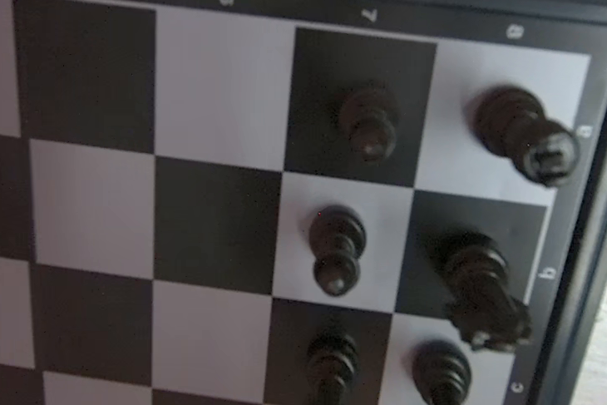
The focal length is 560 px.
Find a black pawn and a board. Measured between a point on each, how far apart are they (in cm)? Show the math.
Black pawn: at (335, 235), depth ~ 11.1 cm
Board: at (41, 97), depth ~ 11.6 cm
Gap in the image plane ~ 6.6 cm
Depth gap = 11.6 - 11.1 = 0.5 cm
Straight-line distance = sqrt(gap in the image plane**2 + depth gap**2) = sqrt(6.6**2 + 0.5**2) = 6.6 cm
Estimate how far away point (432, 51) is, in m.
0.11
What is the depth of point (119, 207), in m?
0.12
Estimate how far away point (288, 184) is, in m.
0.12
